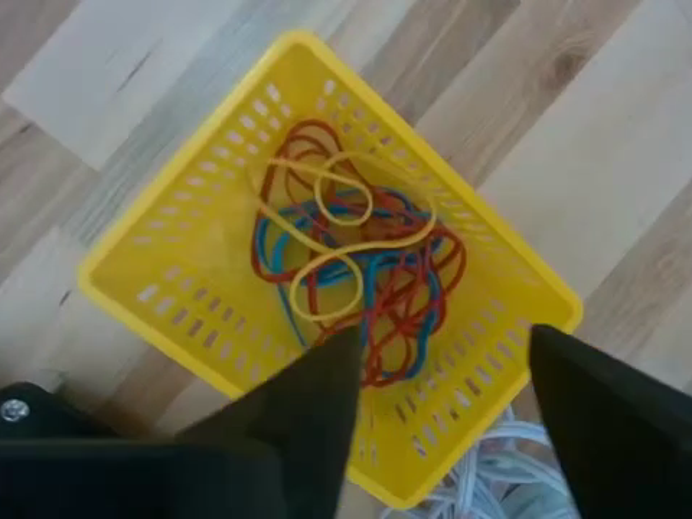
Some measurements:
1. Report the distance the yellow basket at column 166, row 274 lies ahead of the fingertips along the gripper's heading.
3.0 inches
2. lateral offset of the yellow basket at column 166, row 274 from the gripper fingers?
4.2 inches to the left
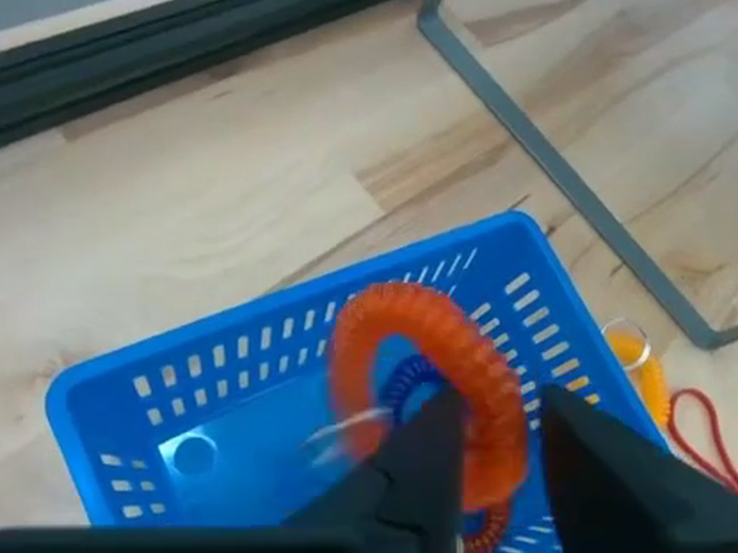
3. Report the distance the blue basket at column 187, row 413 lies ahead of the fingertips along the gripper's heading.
2.5 inches
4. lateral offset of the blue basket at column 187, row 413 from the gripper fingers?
3.8 inches to the left
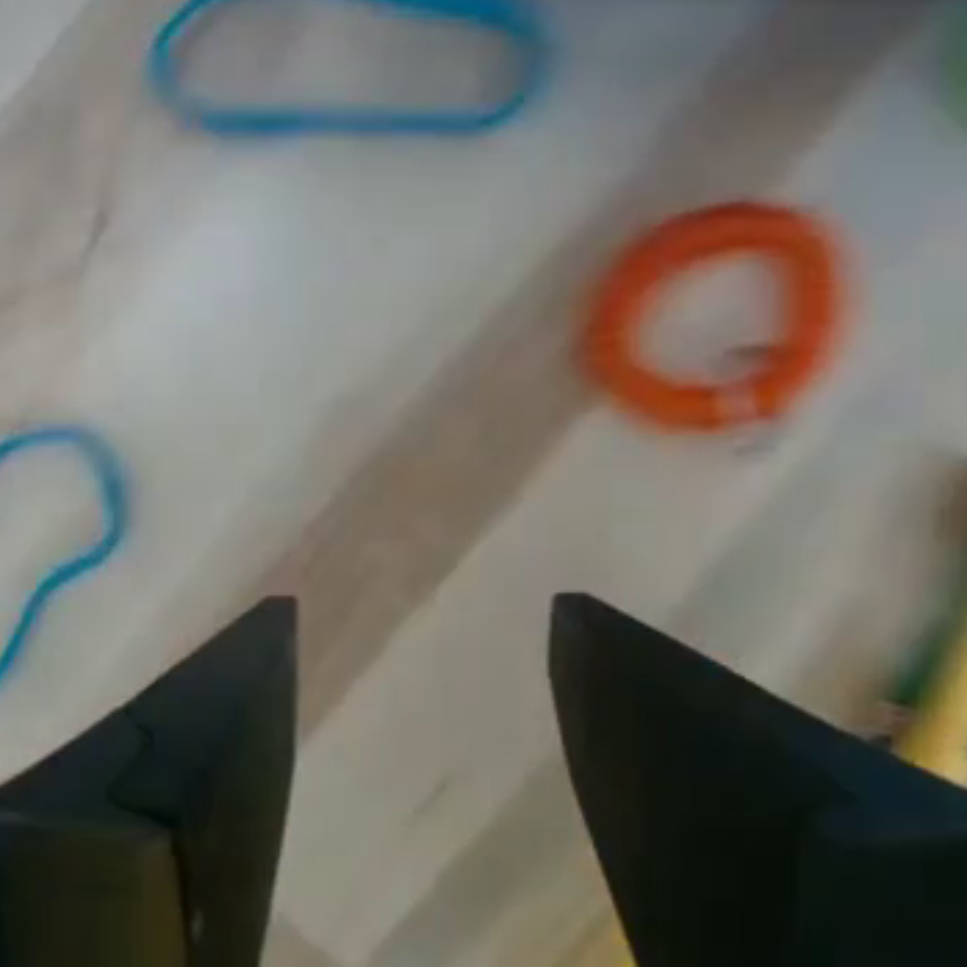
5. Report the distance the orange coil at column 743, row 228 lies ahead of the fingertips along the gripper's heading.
3.7 inches
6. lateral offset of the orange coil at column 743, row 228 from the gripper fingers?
2.8 inches to the right
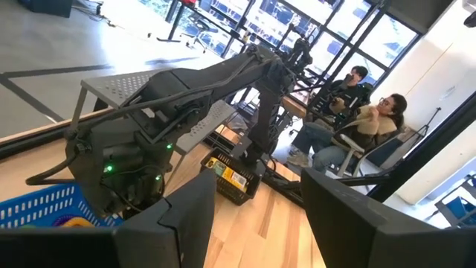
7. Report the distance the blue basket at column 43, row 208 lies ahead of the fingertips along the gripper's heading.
7.7 inches
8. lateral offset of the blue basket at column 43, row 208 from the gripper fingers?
11.8 inches to the left
